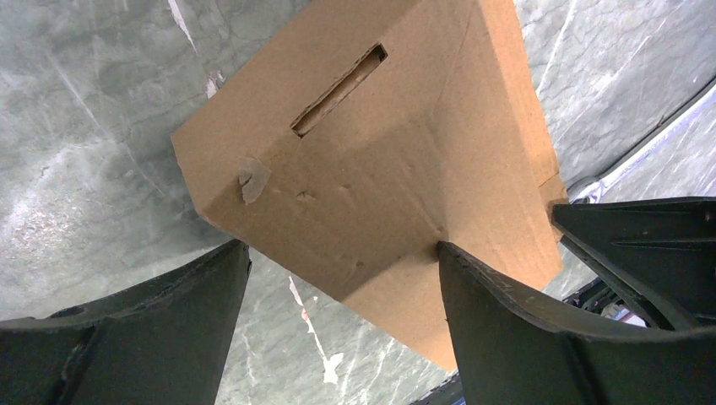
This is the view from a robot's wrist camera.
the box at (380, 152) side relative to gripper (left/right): right
